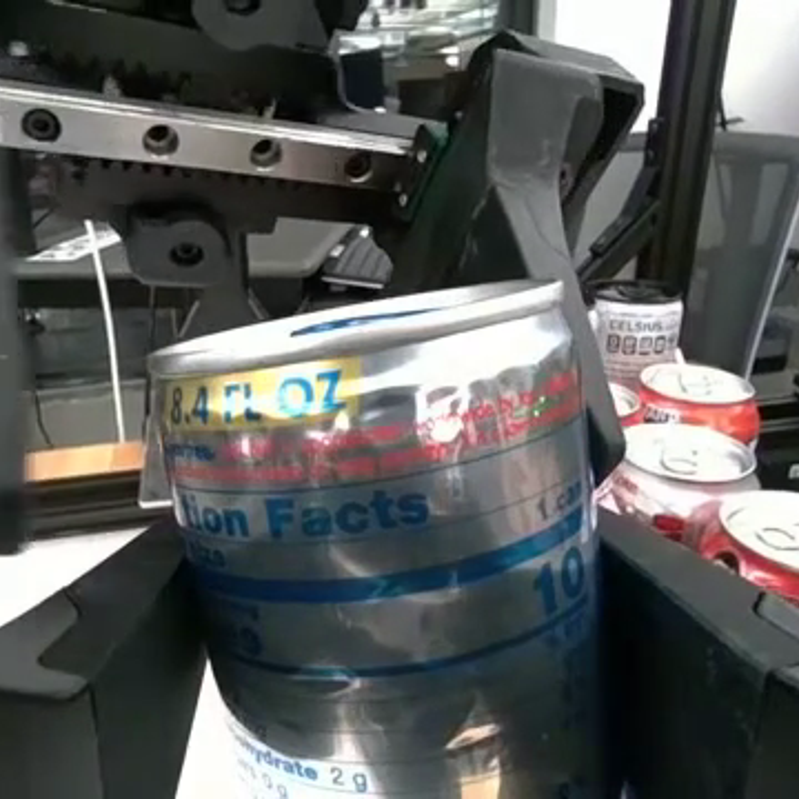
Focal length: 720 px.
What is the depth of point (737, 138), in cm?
114.3
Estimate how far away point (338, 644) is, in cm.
7.5
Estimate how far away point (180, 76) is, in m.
0.132
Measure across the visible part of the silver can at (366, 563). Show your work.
Actual size ~ 4.5 cm
Opposite edges: (201, 590), (591, 527)
Size in the image = sqrt((591 - 201)**2 + (590 - 527)**2) = 395 px
